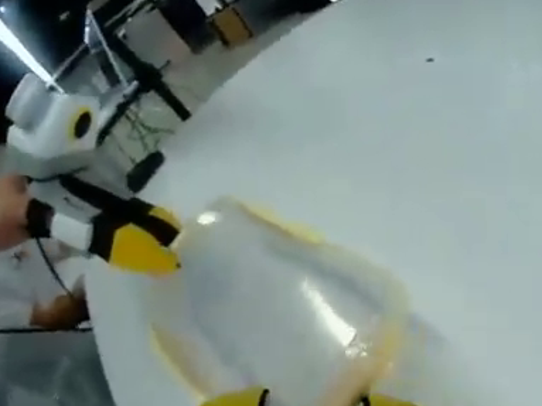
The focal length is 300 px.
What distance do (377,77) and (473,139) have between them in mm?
187

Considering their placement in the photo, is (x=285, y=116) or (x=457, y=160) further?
(x=285, y=116)

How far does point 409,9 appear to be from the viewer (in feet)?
1.649

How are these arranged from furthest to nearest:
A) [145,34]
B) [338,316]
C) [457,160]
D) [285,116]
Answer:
[145,34], [285,116], [457,160], [338,316]

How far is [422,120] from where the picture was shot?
27.3 centimetres

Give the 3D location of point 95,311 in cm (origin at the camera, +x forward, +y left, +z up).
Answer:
(41.4, 29.9, -16.4)

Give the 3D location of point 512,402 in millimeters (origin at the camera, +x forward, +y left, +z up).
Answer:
(98, -135, -108)

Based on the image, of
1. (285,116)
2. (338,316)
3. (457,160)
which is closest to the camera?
(338,316)

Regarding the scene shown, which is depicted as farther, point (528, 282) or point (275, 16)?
point (275, 16)

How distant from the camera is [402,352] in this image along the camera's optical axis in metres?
0.158

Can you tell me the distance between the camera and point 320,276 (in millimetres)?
224

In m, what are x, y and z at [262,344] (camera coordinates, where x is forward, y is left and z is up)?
(0.198, 0.008, -0.101)

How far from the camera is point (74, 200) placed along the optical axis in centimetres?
18.8

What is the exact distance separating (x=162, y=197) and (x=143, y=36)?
549.2 cm

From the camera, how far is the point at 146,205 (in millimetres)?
252

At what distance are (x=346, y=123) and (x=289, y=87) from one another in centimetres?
19.2

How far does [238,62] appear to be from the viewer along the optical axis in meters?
3.547

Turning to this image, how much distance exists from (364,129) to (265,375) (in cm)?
26.0

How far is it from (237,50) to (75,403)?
4604 mm

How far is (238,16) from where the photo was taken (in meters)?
4.016

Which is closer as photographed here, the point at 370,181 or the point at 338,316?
the point at 338,316

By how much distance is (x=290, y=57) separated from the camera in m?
0.593

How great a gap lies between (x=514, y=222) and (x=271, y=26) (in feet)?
16.140
